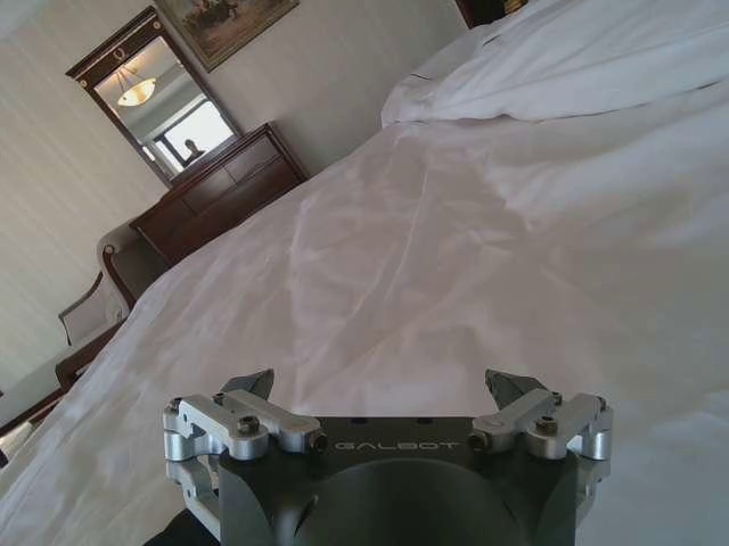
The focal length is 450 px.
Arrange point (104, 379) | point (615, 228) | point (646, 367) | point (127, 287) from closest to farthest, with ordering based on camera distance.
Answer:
point (646, 367) < point (615, 228) < point (104, 379) < point (127, 287)

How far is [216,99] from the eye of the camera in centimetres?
324.3

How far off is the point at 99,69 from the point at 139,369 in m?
3.141

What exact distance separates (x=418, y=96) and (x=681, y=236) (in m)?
0.999

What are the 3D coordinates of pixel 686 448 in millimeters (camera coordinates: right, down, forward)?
(132, 70, 179)

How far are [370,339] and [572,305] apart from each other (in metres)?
0.195

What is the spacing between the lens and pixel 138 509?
39.8 cm

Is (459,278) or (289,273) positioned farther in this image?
(289,273)

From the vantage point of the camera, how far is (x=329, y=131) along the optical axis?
134.19 inches

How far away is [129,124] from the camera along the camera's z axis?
10.555 feet

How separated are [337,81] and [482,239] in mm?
3175

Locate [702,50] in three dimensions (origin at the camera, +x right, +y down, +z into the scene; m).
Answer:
(0.288, -0.190, 0.374)

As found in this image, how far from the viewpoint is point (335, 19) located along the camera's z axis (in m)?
3.149

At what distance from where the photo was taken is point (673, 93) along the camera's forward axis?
1.369 feet

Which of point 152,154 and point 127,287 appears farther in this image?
point 152,154

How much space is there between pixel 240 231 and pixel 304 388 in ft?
3.271

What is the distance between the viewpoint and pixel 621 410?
8.04 inches

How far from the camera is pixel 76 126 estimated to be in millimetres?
3215

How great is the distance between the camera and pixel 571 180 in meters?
0.408

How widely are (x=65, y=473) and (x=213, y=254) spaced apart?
31.32 inches

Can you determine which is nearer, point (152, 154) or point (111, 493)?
point (111, 493)

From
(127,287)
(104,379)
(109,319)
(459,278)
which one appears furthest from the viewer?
(109,319)

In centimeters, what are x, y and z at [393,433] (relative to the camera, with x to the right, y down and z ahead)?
(1.0, 4.5, 12.8)
